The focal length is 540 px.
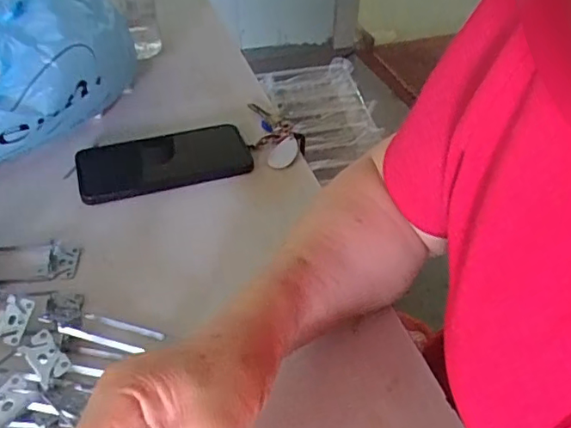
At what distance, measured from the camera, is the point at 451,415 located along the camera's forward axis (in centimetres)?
36.7

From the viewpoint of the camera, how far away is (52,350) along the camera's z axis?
0.34 m

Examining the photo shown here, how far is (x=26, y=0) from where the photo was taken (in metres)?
0.49

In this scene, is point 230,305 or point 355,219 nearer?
point 230,305

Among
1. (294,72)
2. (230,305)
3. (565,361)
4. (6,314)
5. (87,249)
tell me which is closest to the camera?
(565,361)

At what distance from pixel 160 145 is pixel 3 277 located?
0.720 ft

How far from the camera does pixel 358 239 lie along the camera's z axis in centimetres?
39.3

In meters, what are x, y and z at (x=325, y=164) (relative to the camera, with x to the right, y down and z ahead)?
(0.072, -0.089, 0.973)

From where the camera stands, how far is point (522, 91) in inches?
10.25

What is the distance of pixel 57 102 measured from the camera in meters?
0.48

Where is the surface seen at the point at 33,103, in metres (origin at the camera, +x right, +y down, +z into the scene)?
(-0.215, -0.094, 0.461)

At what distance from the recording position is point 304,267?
35.4 cm

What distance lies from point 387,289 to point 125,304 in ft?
0.67

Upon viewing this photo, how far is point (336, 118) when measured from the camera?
1086 mm

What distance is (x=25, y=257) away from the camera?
457 millimetres

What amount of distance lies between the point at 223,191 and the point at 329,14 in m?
2.28

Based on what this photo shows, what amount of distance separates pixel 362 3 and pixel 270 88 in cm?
167.5

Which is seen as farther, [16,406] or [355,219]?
[355,219]

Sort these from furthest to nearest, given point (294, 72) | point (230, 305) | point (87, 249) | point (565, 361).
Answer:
point (294, 72)
point (87, 249)
point (230, 305)
point (565, 361)

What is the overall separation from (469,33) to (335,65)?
92.5cm

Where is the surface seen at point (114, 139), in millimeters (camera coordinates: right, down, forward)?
(-189, -82, 596)

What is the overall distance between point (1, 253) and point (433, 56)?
7.803 ft

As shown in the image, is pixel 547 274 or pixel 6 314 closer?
pixel 547 274
